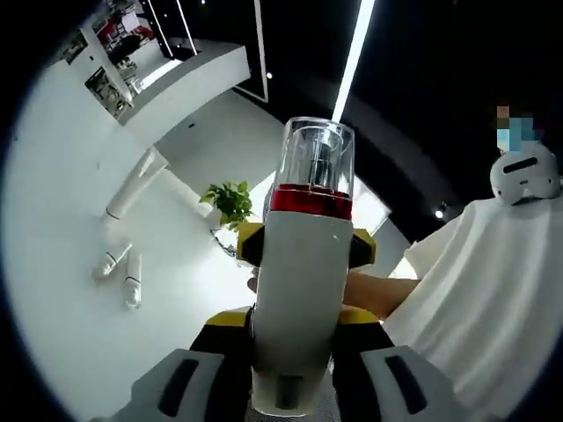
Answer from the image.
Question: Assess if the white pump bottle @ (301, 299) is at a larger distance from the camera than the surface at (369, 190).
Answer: no

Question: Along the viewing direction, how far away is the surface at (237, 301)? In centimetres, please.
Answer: 58.6 cm

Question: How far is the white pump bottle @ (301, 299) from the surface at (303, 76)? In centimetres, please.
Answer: 298.4 cm

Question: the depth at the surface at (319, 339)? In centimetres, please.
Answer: 7.4 cm

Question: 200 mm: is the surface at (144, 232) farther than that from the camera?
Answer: yes

